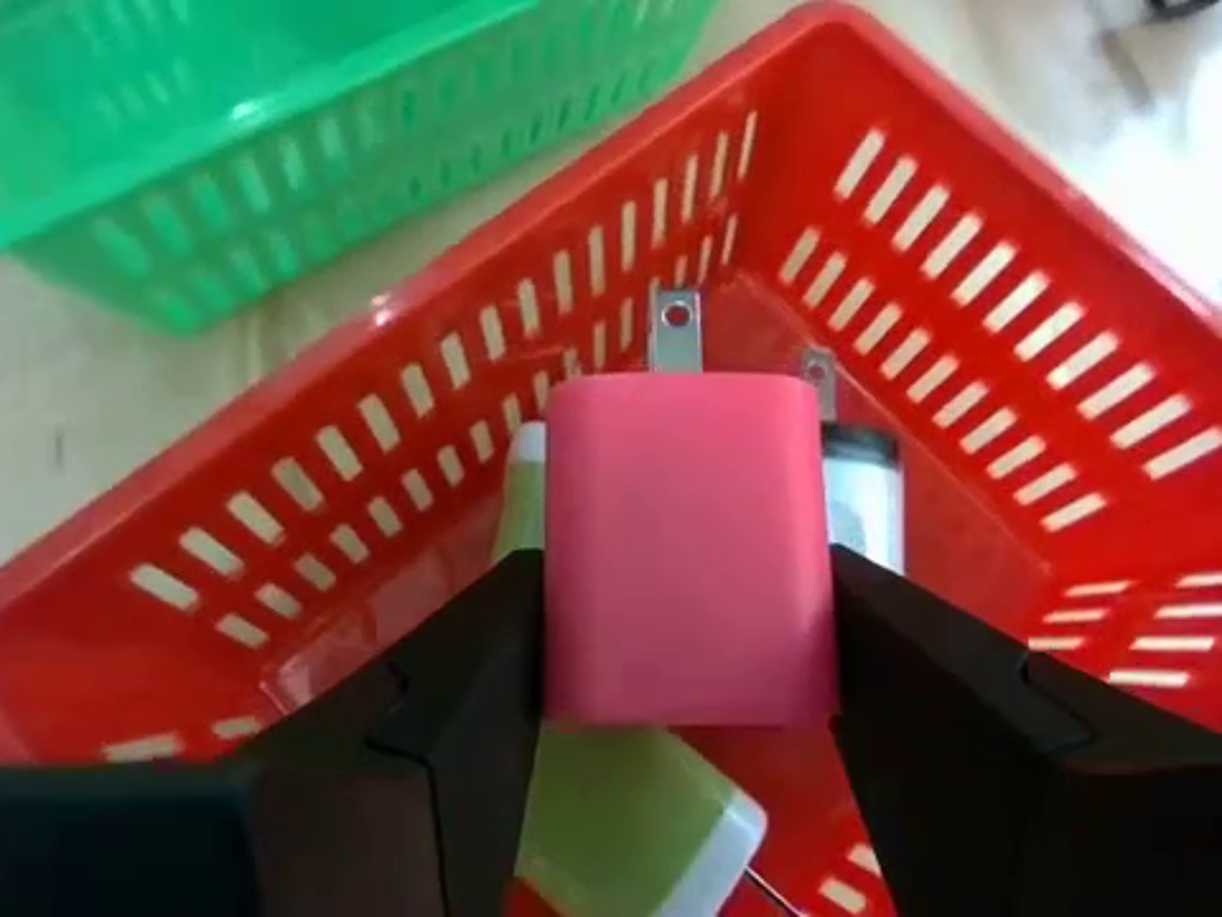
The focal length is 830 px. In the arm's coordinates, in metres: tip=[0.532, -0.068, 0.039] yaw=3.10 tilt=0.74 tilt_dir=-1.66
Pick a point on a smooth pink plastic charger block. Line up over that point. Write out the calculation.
Smooth pink plastic charger block: at (688, 546)
Spot straight below the gripper: (702, 598)
Error right in the image ≈ -0.004 m
Error up in the image ≈ 0.002 m
Image right, in the arm's axes = (cos(yaw), sin(yaw)) = (cos(3.10), sin(3.10)) = (-0.999, 0.042)
Image up, in the arm's axes = (-sin(yaw), cos(yaw)) = (-0.042, -0.999)
Move = error right * image right + error up * image up = -0.004 * (-0.999, 0.042) + 0.002 * (-0.042, -0.999) = (0.004, -0.002) m
Goal = tip + move = (0.532, -0.068) + (0.004, -0.002) = (0.536, -0.070) m
Length of the move = sqrt(0.004^2 + (-0.002)^2) = 0.004 m
Lined up before the move (within 0.02 m)? 0.004 < 0.02, so yes
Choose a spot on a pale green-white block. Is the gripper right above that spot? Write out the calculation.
Pale green-white block: at (622, 829)
Spot straight below the gripper: (702, 598)
Error right in the image ≈ -0.010 m
Error up in the image ≈ -0.028 m
Image right, in the arm's axes = (cos(yaw), sin(yaw)) = (cos(3.10), sin(3.10)) = (-0.999, 0.042)
Image up, in the arm's axes = (-sin(yaw), cos(yaw)) = (-0.042, -0.999)
Move = error right * image right + error up * image up = -0.010 * (-0.999, 0.042) + (-0.028) * (-0.042, -0.999) = (0.011, 0.028) m
Goal = tip + move = (0.532, -0.068) + (0.011, 0.028) = (0.543, -0.040) m
Length of the move = sqrt(0.011^2 + 0.028^2) = 0.030 m
Lined up (within 0.02 m)? 0.030 >= 0.02, so no
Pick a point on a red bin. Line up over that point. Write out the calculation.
Red bin: at (1004, 383)
Spot straight below the gripper: (702, 598)
Error right in the image ≈ 0.058 m
Error up in the image ≈ 0.043 m
Image right, in the arm's axes = (cos(yaw), sin(yaw)) = (cos(3.10), sin(3.10)) = (-0.999, 0.042)
Image up, in the arm's axes = (-sin(yaw), cos(yaw)) = (-0.042, -0.999)
Move = error right * image right + error up * image up = 0.058 * (-0.999, 0.042) + 0.043 * (-0.042, -0.999) = (-0.060, -0.041) m
Goal = tip + move = (0.532, -0.068) + (-0.060, -0.041) = (0.472, -0.109) m
Length of the move = sqrt((-0.060)^2 + (-0.041)^2) = 0.073 m
Lined up before the move (within 0.02 m)? 0.073 >= 0.02, so no
